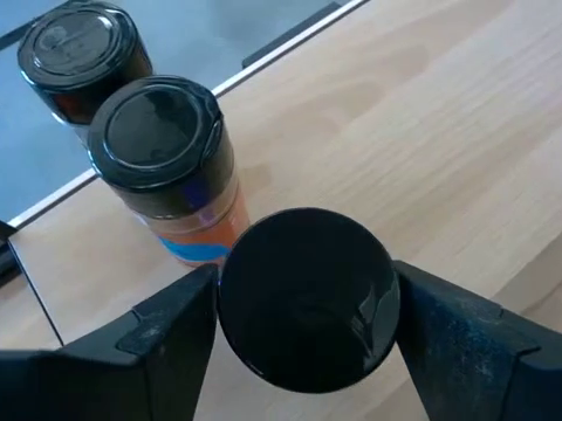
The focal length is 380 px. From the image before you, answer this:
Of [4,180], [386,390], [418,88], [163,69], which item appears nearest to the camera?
[386,390]

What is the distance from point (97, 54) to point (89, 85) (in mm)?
13

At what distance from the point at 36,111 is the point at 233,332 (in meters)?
1.52

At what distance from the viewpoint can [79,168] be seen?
1198mm

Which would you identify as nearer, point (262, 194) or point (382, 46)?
point (262, 194)

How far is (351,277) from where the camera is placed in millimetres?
88

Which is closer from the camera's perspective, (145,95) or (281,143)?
(145,95)

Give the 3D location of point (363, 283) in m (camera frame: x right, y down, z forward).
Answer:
(0.019, 0.017, 0.088)

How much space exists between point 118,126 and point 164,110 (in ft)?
0.05

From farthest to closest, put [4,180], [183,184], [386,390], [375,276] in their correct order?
[4,180] → [386,390] → [183,184] → [375,276]

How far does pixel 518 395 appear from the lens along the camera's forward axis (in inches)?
2.30

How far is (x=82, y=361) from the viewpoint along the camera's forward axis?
0.136 feet

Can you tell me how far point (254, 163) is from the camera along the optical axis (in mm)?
230

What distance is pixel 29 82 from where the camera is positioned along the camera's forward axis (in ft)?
0.41

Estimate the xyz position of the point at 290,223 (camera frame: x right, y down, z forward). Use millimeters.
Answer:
(2, 3, 92)

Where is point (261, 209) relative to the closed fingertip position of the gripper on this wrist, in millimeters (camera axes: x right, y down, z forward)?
(-16, -20, 108)

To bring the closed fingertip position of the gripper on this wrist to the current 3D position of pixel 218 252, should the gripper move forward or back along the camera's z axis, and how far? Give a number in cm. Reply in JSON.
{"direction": "forward", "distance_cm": 6.1}

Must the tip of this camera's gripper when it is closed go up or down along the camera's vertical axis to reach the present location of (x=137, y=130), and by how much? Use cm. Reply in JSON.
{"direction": "up", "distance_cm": 4.5}

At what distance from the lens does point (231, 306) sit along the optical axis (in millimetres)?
86

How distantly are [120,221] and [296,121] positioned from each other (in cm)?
12.4

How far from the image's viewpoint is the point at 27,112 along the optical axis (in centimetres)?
128.9

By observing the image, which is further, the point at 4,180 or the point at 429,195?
the point at 4,180

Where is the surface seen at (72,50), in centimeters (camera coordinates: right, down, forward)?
(-7.3, -5.6, 12.9)

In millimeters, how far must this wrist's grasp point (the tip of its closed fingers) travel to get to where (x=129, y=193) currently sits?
56

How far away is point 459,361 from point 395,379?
0.406 ft

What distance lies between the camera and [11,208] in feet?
3.76

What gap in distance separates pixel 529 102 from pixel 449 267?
0.13m
